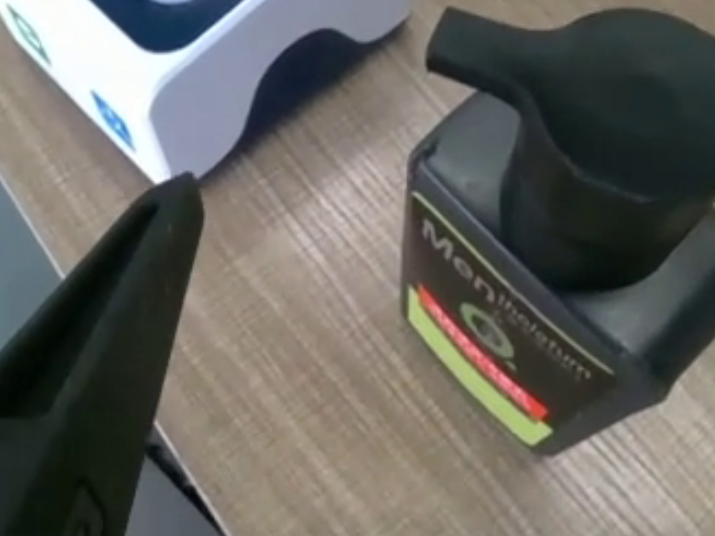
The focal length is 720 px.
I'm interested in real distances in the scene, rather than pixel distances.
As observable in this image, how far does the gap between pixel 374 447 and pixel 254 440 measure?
3.4cm

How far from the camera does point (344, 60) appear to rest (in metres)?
0.244

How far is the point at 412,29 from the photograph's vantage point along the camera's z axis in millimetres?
263

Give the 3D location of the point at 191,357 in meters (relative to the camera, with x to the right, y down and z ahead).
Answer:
(-0.049, 0.026, 0.220)

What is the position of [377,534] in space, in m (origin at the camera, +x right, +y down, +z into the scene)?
(0.006, 0.073, 0.201)

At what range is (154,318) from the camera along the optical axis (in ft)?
0.335

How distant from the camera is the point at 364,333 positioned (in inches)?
8.70

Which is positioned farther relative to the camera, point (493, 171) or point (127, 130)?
point (127, 130)

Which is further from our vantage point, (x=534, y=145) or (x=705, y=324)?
(x=705, y=324)

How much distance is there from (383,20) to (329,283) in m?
0.094

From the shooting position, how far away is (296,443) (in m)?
0.210

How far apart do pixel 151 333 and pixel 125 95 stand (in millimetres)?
116

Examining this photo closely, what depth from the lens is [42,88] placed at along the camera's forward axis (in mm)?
256

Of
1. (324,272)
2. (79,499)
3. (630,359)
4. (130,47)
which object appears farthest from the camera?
(324,272)

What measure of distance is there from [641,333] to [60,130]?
20.8cm

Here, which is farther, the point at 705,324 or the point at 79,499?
the point at 705,324

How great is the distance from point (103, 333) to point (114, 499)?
0.020 meters

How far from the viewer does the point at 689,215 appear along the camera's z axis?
0.093 m

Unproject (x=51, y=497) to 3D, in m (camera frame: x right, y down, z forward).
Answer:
(-0.031, 0.023, 0.076)

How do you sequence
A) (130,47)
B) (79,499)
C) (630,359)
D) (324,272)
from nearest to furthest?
1. (79,499)
2. (630,359)
3. (130,47)
4. (324,272)

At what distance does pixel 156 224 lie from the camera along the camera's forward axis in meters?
0.106

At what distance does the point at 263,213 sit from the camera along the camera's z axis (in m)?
0.236

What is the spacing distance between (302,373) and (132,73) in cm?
9.7
